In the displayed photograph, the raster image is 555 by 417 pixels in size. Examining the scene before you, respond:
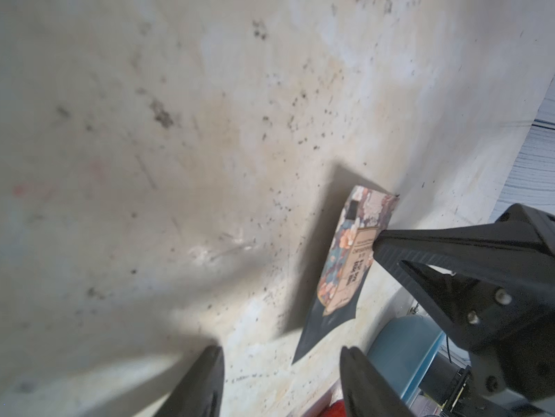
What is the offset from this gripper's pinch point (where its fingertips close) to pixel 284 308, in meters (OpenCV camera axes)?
(0.005, -0.010, 0.019)

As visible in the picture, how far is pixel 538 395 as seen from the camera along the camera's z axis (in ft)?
0.334

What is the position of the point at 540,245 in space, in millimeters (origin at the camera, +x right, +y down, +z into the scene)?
(125, 16, 111)

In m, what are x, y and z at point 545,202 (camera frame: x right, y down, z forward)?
(0.498, -0.012, 0.441)

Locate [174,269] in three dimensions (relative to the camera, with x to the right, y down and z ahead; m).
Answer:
(-0.030, 0.017, 0.067)

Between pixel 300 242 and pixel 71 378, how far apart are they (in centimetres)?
8.2

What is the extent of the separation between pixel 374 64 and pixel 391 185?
0.219ft

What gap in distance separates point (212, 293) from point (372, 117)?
9.3 cm

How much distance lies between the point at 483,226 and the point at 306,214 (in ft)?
0.329

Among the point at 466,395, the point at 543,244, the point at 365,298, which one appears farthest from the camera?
the point at 466,395

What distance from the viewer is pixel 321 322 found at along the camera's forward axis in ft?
0.421

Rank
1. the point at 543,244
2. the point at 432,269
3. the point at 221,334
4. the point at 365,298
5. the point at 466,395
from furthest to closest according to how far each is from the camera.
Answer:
1. the point at 466,395
2. the point at 365,298
3. the point at 432,269
4. the point at 543,244
5. the point at 221,334

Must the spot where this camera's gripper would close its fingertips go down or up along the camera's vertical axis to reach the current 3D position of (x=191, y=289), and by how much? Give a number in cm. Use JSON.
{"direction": "up", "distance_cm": 3.1}

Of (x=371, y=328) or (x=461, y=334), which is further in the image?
(x=371, y=328)

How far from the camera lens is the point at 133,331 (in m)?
0.065

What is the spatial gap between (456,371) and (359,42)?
45.8cm

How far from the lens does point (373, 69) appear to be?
9.4 cm

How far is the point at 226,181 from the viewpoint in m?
0.069

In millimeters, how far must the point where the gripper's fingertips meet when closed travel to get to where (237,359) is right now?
20

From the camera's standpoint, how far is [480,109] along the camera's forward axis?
0.196 m

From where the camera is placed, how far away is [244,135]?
68 millimetres

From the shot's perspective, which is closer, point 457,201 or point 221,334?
point 221,334

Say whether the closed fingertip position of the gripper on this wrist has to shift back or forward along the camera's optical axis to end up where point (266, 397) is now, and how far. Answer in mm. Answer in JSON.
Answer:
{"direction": "forward", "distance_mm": 37}

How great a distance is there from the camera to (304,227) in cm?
9.9

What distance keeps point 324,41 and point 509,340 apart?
0.156 metres

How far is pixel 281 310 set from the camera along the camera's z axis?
110 mm

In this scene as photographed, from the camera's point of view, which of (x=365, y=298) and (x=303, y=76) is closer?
(x=303, y=76)
